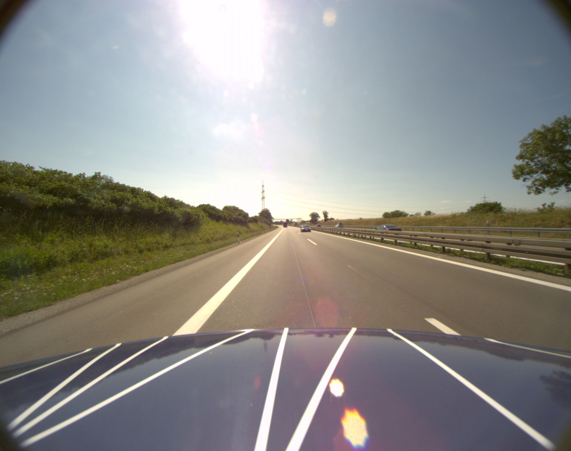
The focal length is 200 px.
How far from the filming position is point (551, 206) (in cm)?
2225

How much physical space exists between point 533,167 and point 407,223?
21.2 m

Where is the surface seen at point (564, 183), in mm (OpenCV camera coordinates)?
(24043, -3808, 17367)

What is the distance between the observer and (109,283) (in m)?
6.46

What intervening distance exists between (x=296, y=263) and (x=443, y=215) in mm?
35590

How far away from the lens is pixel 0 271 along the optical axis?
5.65 meters

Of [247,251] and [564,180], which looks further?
[564,180]

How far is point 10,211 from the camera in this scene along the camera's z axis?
7.93 m

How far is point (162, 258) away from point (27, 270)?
4.59 metres

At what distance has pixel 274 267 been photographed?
7.88 metres

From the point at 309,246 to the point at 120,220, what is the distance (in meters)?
12.1

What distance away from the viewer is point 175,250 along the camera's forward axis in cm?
1362

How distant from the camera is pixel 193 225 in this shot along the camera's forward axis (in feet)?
69.2

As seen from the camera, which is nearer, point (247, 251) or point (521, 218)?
point (247, 251)

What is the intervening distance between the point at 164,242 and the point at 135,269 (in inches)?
187

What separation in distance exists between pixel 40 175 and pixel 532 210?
41463 millimetres

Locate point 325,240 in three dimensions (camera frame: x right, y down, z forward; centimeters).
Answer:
(379, 127, 1952)

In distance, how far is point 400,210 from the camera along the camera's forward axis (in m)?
52.8

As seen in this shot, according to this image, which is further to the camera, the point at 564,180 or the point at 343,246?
the point at 564,180

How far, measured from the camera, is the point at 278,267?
7.83 metres

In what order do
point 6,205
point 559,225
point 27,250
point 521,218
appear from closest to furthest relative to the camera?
point 27,250 < point 6,205 < point 559,225 < point 521,218

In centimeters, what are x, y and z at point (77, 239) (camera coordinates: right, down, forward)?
(-919, 52, 881)

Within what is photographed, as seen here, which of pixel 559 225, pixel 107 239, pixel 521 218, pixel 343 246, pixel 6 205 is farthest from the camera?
pixel 521 218
